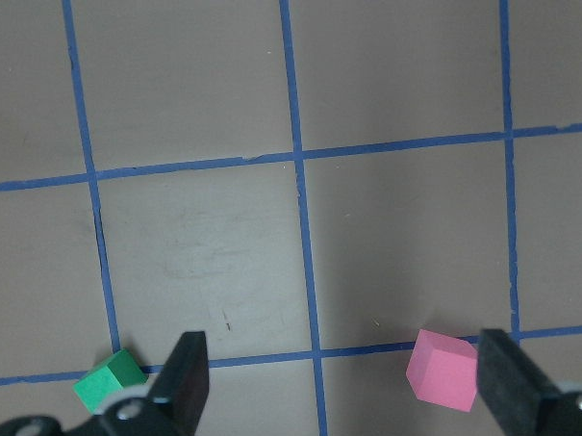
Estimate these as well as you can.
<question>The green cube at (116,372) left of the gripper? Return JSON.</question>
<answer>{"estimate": true}</answer>
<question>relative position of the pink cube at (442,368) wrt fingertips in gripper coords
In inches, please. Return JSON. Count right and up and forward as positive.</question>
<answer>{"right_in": 4.7, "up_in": -6.6, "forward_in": 11.2}</answer>
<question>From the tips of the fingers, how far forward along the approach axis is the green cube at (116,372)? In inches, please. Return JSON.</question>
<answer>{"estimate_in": 11.9}</answer>
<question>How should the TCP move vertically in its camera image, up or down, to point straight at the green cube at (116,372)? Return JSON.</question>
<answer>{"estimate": "down"}</answer>
